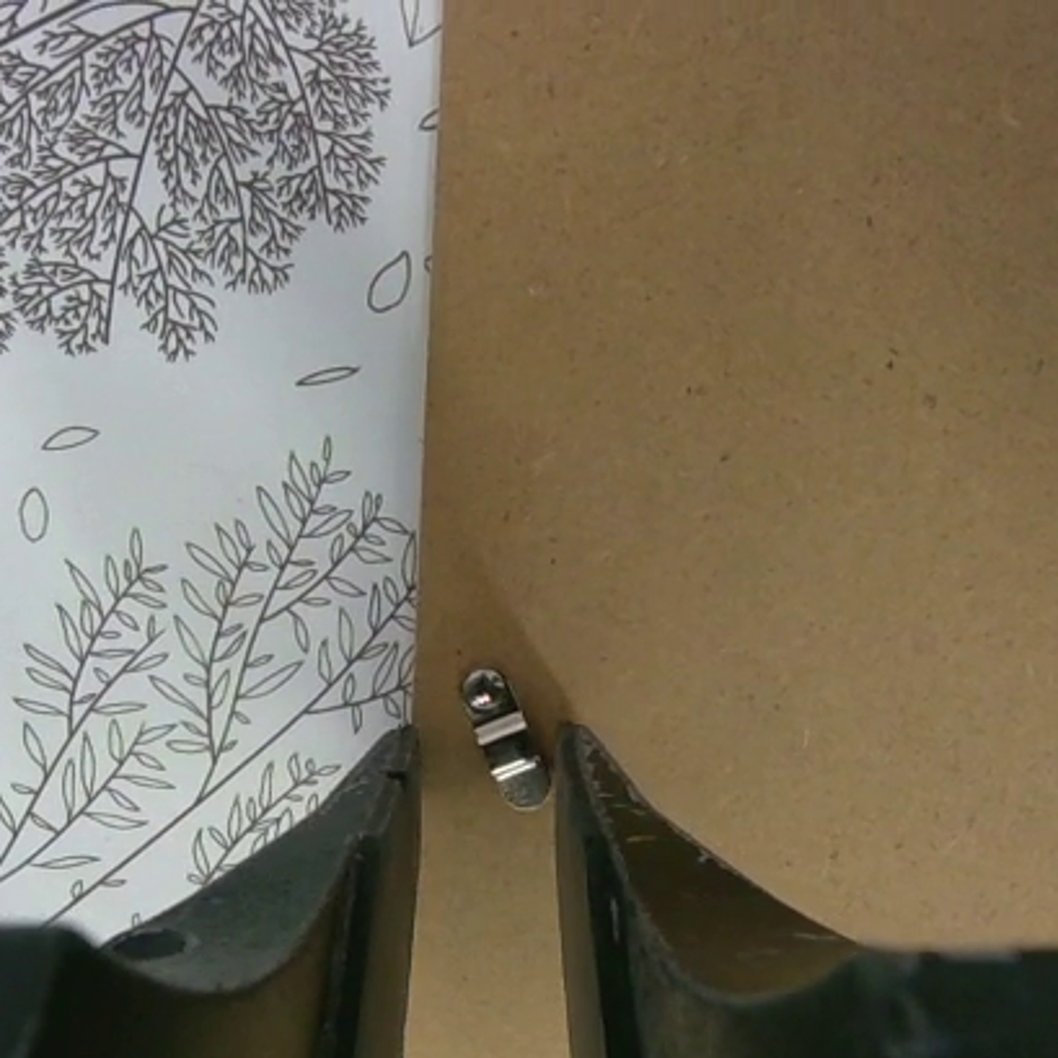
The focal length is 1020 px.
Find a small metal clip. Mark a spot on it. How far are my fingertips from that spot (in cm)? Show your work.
Where the fingertips would meet: pixel (485, 758), depth ≈ 14.9 cm
Small metal clip: pixel (487, 691), depth ≈ 14.9 cm
Ahead = object depth − fingertip depth = 14.9 − 14.9 = 0.0 cm
Right of the fingertips ≈ 0.0 cm
Down from the fingertips ≈ -1.0 cm
Straight-line distance = √(ahead² + right² + down²) = √(0.0² + 0.0² + (-1.0)²) = 1.0 cm
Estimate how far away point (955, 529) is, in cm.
14.7
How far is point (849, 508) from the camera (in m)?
0.146
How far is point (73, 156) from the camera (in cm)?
13.1
